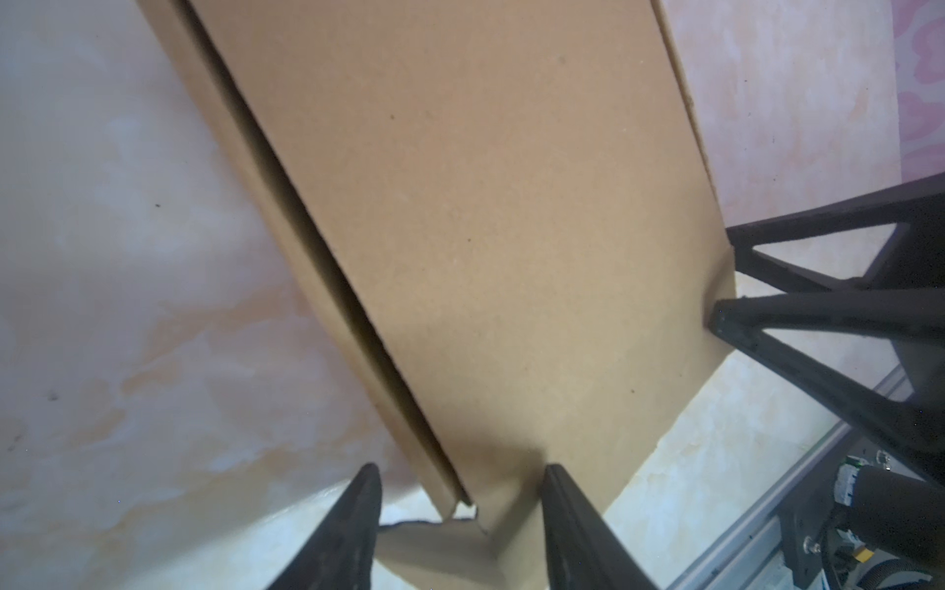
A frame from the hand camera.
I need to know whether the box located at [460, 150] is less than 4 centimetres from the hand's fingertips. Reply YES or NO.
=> NO
